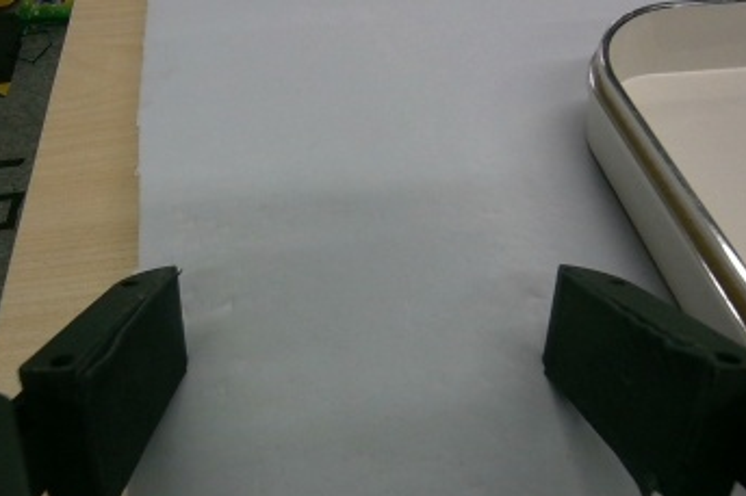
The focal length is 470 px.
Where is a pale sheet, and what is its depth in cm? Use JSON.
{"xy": [358, 196], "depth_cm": 12.8}
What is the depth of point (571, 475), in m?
0.091
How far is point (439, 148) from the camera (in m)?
0.138
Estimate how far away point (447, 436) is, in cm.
9.5
